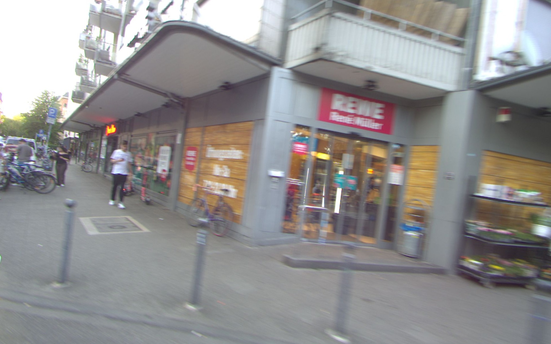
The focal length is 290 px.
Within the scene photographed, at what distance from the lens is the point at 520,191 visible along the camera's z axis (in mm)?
5331

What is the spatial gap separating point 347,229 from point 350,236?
0.21m

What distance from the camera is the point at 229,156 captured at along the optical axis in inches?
269

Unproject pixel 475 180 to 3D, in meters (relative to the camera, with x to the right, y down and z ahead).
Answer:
(3.79, 0.15, 5.56)

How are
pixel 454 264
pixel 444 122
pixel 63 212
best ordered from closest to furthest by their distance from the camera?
pixel 454 264 → pixel 444 122 → pixel 63 212

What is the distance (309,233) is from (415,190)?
2.55 m

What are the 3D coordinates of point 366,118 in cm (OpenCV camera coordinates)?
(196, -110, 634)

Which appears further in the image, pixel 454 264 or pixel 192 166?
pixel 192 166

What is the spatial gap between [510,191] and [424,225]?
1.55 m

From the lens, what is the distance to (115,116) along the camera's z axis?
15.8 m

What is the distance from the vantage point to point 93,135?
82.7 ft

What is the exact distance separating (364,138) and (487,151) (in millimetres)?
2361

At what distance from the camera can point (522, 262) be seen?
5.61 metres

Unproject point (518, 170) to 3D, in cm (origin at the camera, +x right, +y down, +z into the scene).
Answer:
(499, -3, 602)

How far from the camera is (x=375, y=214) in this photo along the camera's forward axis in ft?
25.5

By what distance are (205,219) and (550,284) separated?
7.10 m

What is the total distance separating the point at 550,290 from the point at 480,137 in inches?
122

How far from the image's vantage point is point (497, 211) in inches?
231

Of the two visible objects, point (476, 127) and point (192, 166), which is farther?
point (192, 166)

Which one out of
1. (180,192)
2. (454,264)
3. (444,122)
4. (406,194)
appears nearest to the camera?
(454,264)

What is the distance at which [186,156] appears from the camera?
8776mm

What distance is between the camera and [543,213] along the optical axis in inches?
245

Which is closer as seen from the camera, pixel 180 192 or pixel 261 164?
pixel 261 164
